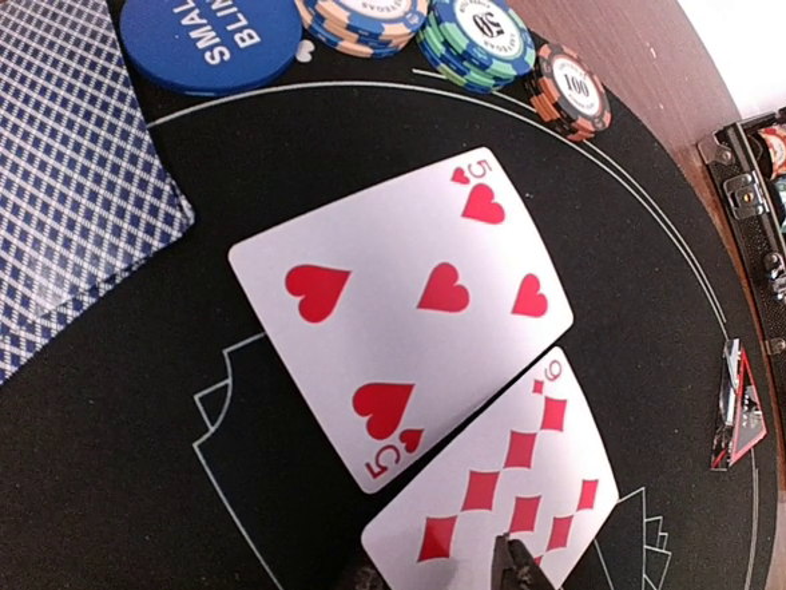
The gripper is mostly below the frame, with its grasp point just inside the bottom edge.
The lateral move that lines the hand up with the blue disc at (x=197, y=47) is fifty-eight millimetres to the left.
Relative to where the jaws point in the wrist view, the blue disc at (x=197, y=47) is one hundred twelve millimetres up.
